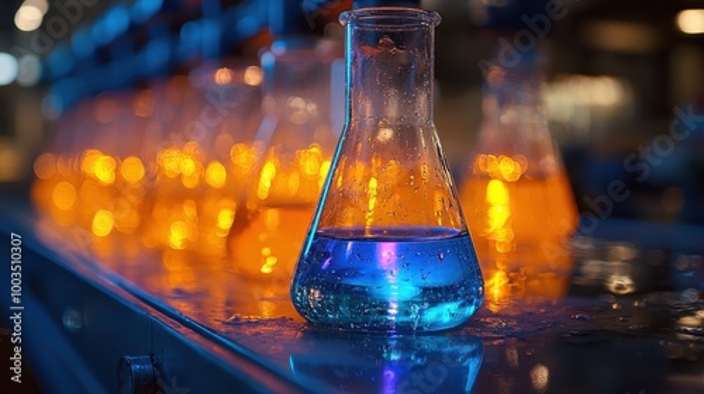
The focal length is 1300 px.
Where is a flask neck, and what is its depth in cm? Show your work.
Pixel: (390, 66)
Opposite edges: (389, 123), (392, 9)
Size in pixels = √((392 − 389)² + (123 − 9)²) = 114 px
True size ≈ 5.0 cm
Depth = focal length × true size / size in pixels = 1300 × 5.0 / 114 = 57.0 cm
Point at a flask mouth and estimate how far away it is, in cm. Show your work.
Pixel: (390, 17)
Opposite edges: (340, 17), (440, 18)
Size in pixels = √((440 − 340)² + (18 − 17)²) = 100 px
True size ≈ 4.3 cm
Depth = focal length × true size / size in pixels = 1300 × 4.3 / 100 = 55.9 cm
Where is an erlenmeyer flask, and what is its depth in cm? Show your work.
Pixel: (387, 196)
Opposite edges: (387, 331), (390, 7)
Size in pixels = √((390 − 387)² + (331 − 7)²) = 324 px
True size ≈ 13.9 cm
Depth = focal length × true size / size in pixels = 1300 × 13.9 / 324 = 55.8 cm
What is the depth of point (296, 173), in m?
0.72
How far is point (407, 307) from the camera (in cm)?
52.0
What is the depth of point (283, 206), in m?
0.70
